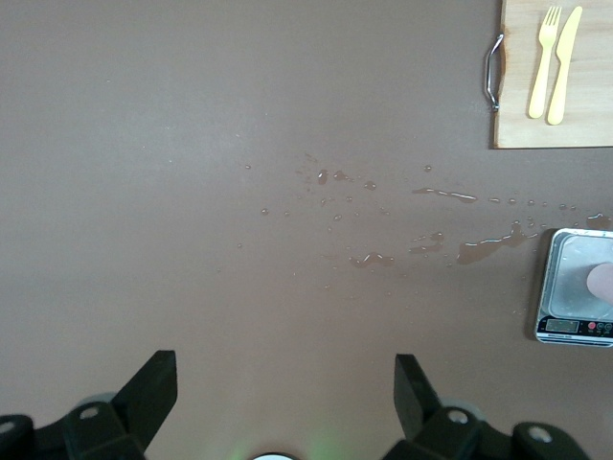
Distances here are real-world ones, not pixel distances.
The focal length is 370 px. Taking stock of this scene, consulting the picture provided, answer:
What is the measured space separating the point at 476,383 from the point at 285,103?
0.606 m

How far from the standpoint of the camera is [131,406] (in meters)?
0.115

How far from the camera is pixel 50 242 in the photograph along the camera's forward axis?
0.654 metres

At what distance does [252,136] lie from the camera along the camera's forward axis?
0.615 m

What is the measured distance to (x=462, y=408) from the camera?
0.374 feet

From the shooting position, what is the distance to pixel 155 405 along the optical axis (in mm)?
132

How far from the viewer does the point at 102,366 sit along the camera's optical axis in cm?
69.3

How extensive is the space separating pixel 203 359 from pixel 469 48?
702mm

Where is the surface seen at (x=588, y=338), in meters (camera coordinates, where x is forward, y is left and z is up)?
(0.639, -0.485, -0.182)

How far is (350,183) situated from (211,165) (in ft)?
0.773

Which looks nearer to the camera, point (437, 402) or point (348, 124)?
point (437, 402)

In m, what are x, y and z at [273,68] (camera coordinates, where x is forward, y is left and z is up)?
(0.596, 0.058, 0.267)

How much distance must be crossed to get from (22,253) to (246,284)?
1.329 feet

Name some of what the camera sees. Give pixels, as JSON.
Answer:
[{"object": "pink cup", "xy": [603, 284]}]

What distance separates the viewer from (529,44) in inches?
22.25

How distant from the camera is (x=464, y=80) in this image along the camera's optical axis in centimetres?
59.2

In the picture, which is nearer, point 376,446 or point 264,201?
point 264,201

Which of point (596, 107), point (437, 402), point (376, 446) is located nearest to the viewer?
point (437, 402)
